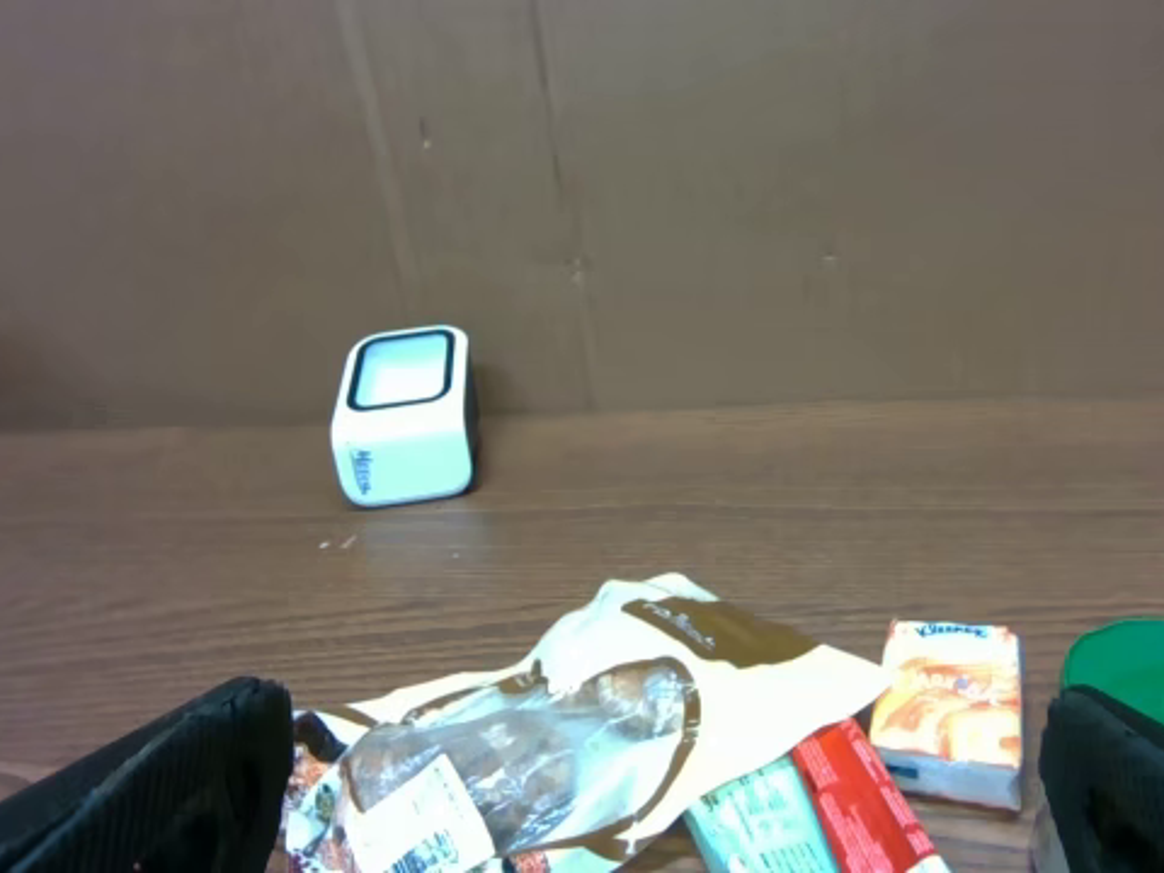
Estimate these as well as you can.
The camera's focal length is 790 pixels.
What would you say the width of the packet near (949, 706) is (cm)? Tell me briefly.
Edge to edge, the packet near (949, 706) spans 5.2cm.

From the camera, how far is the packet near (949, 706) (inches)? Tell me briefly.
Seen from the camera, the packet near (949, 706) lies at a depth of 11.6in.

